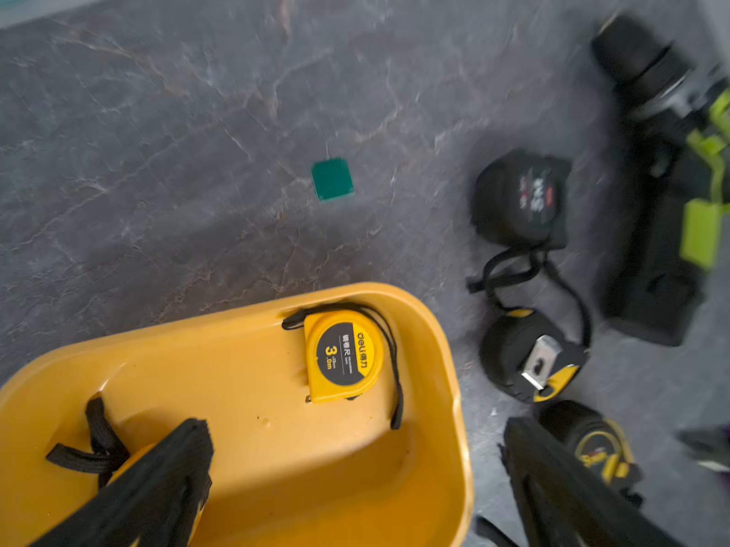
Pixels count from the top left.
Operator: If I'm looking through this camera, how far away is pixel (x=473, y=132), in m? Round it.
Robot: 0.27 m
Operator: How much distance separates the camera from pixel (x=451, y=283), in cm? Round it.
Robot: 26 cm
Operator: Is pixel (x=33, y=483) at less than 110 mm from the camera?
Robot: No
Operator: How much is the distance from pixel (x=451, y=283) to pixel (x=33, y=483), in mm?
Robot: 281 mm
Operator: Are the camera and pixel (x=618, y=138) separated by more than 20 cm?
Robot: Yes
